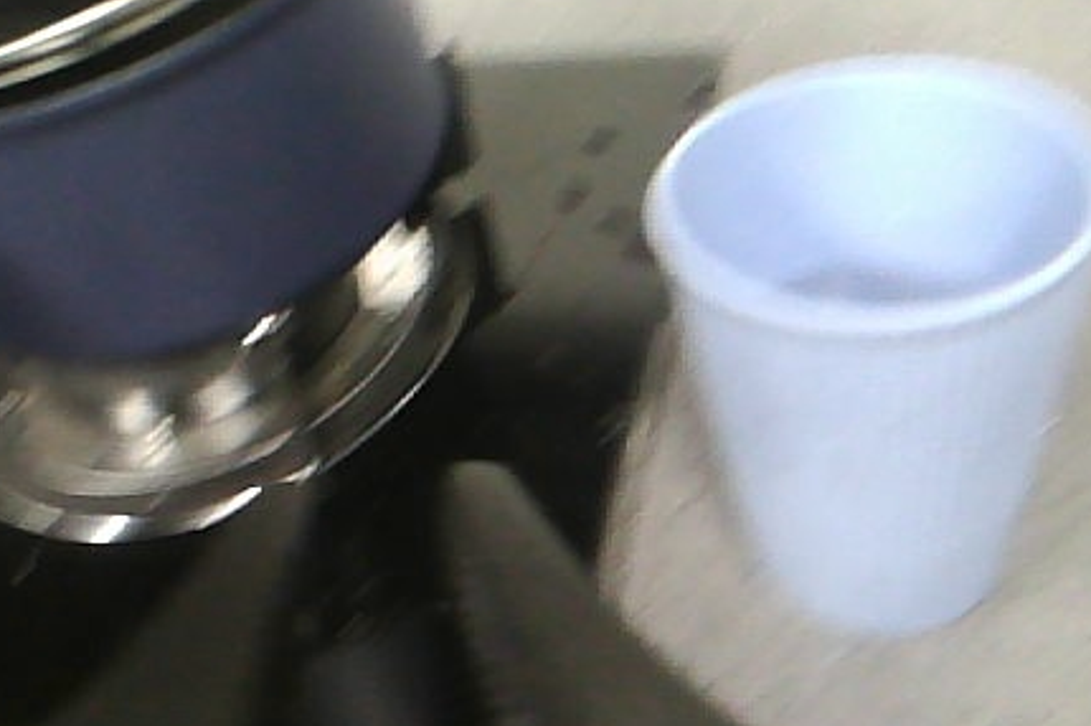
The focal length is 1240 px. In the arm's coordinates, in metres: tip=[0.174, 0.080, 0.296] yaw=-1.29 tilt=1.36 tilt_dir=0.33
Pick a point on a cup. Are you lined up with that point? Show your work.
Cup: pixel (876, 232)
Spot straight below the gripper: below the image
Gap right in the image ~ 0.093 m
Gap up in the image ~ 0.153 m
Image right, in the arm's axes = (cos(yaw), sin(yaw)) = (cos(-1.29), sin(-1.29)) = (0.277, -0.961)
Image up, in the arm's axes = (-sin(yaw), cos(yaw)) = (0.961, 0.277)
Move = gap right * image right + gap up * image up = 0.093 * (0.277, -0.961) + 0.153 * (0.961, 0.277) = (0.173, -0.047) m
Goal = tip + move = (0.174, 0.080) + (0.173, -0.047) = (0.347, 0.033) m
Length of the move = sqrt(0.173**2 + (-0.047)**2) = 0.179 m
Lined up (within 0.02 m)? 0.179 >= 0.02, so no
